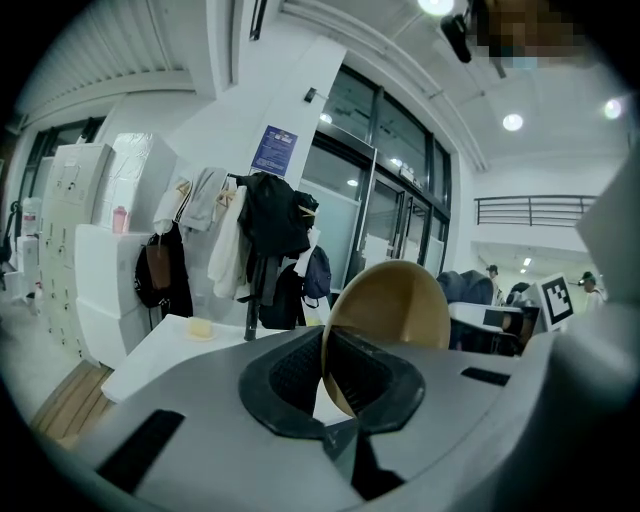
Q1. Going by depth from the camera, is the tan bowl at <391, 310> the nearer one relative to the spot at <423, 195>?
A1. yes

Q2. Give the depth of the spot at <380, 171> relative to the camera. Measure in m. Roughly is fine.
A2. roughly 2.0 m

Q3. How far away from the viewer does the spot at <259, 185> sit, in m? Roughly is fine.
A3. roughly 0.9 m

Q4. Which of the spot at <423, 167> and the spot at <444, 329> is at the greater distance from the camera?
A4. the spot at <423, 167>

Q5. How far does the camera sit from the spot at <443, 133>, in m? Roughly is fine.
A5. roughly 2.4 m

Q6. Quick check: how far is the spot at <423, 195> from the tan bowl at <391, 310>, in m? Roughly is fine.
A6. roughly 3.1 m

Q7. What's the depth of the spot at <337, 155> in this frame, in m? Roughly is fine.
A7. roughly 1.8 m

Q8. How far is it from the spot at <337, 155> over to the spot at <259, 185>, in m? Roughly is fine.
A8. roughly 1.4 m

